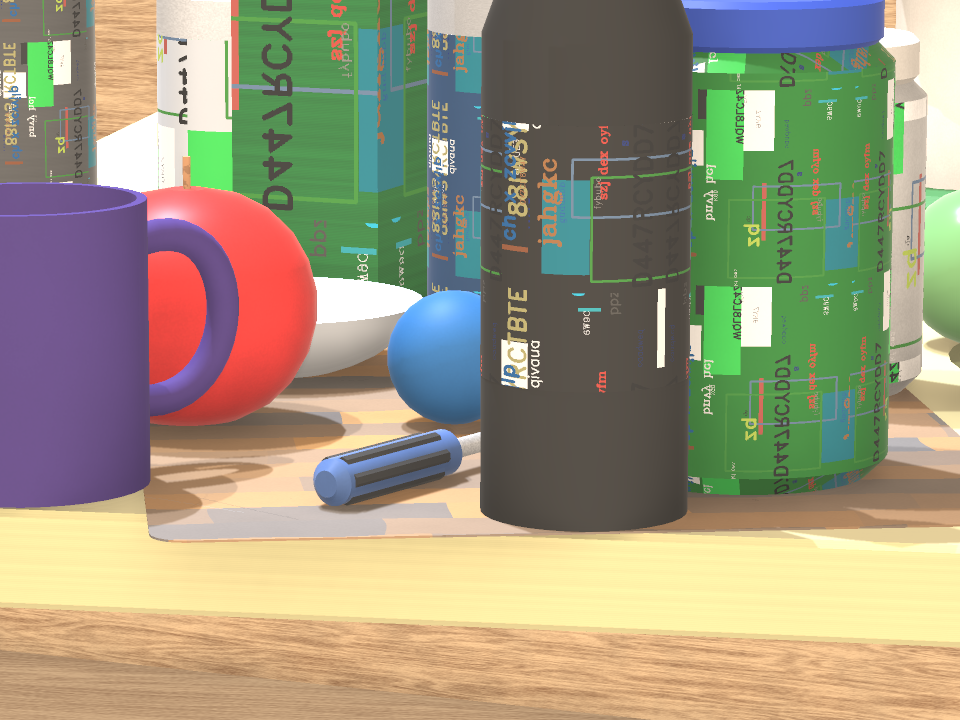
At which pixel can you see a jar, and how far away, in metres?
(789, 244), 1.185 metres

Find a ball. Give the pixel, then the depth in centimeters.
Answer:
[439, 357], 128.6 centimeters

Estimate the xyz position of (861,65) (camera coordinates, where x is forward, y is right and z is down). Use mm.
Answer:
(1189, 111, -86)

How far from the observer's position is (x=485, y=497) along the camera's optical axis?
1173 millimetres

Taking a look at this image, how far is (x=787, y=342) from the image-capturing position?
119.0cm

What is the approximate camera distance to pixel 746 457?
119.5 centimetres

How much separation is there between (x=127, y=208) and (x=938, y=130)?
50.5cm

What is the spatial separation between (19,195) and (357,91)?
0.944 ft

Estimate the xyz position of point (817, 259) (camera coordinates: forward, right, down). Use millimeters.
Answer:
(1189, 98, -29)

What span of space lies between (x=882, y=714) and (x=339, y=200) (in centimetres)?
267.2

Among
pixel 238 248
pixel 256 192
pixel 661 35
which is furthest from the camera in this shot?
pixel 256 192

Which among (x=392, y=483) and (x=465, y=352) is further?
(x=465, y=352)

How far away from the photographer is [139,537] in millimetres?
1178

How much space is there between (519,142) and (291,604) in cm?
15.0

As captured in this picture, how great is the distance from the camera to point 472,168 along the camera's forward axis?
134.8cm

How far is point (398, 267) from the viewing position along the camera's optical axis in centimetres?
153.1

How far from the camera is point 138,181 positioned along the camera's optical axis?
1885 millimetres

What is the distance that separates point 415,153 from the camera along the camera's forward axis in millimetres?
1538

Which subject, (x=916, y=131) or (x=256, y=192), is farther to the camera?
(x=256, y=192)
